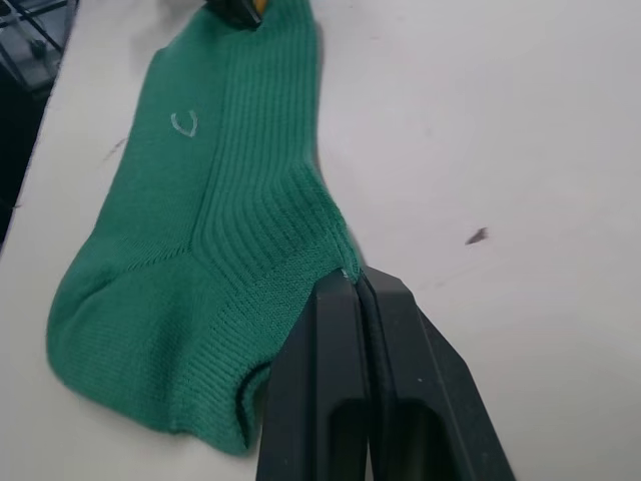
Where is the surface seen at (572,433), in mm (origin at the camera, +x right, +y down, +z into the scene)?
(55, 42, 84)

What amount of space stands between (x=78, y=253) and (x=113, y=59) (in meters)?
0.138

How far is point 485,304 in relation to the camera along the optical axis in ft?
0.331

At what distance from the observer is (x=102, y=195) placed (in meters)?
0.153

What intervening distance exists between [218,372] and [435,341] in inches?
2.09

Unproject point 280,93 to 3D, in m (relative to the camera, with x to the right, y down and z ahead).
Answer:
(-0.015, -0.058, 0.153)

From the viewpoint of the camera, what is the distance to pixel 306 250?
0.354 ft

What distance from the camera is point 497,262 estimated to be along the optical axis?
4.19 inches

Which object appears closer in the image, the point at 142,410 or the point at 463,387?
the point at 463,387

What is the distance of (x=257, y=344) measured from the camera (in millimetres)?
96

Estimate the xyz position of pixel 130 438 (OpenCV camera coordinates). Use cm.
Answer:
(-4.6, 4.8, 9.5)

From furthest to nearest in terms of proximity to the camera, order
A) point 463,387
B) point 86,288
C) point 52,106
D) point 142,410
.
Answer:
point 52,106, point 86,288, point 142,410, point 463,387

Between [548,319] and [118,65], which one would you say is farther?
[118,65]

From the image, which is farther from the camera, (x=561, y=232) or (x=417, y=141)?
(x=417, y=141)

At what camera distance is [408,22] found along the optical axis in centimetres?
17.4

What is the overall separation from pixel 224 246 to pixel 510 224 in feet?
0.273

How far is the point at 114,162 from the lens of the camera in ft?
0.536

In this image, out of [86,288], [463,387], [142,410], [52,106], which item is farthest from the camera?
[52,106]

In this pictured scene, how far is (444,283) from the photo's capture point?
0.105 metres

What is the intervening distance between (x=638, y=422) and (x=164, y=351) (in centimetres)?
11.0

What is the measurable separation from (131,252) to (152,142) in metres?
0.049

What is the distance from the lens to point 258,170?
132 millimetres
